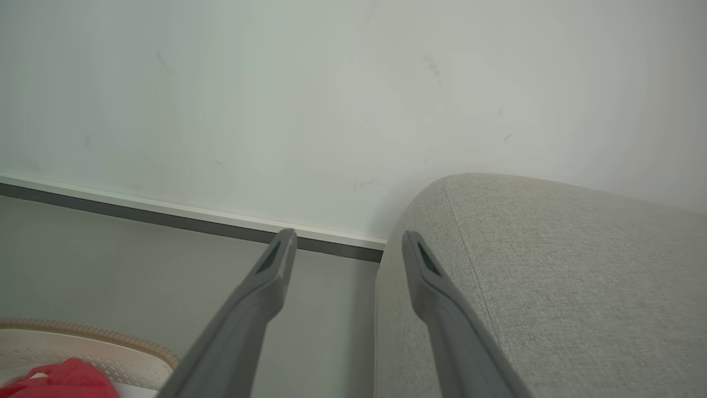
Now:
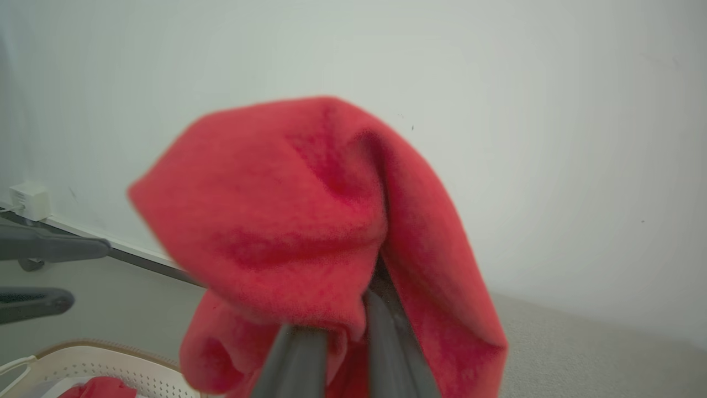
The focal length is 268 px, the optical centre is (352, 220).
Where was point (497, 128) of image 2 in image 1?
out of view
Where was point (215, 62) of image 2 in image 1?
out of view
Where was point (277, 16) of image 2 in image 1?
out of view
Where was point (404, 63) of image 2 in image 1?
out of view
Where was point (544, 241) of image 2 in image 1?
[640, 113]
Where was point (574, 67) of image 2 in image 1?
out of view
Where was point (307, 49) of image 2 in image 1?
out of view
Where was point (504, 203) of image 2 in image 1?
[597, 52]
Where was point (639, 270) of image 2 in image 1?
out of view
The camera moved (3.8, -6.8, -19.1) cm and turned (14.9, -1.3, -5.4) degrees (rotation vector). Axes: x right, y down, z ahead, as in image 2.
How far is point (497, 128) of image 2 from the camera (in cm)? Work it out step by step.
Same point in image 1: out of view, so can't triangulate
Depth by eye ~ 53.4 cm
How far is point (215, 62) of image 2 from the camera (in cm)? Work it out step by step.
Same point in image 1: out of view, so can't triangulate
Depth by eye ~ 56.1 cm
